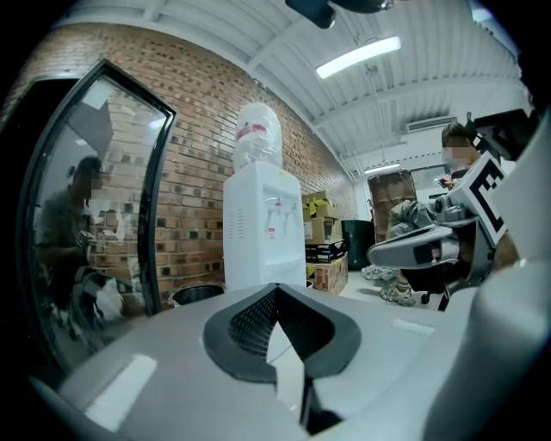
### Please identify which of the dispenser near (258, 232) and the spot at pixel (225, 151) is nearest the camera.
the dispenser near (258, 232)

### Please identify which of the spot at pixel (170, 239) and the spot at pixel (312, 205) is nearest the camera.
the spot at pixel (170, 239)

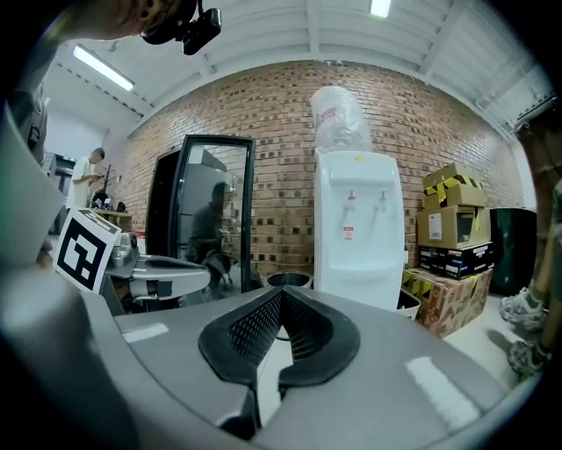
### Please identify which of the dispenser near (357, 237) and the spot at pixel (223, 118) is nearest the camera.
the dispenser near (357, 237)

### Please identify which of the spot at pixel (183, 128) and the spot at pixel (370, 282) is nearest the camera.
the spot at pixel (370, 282)

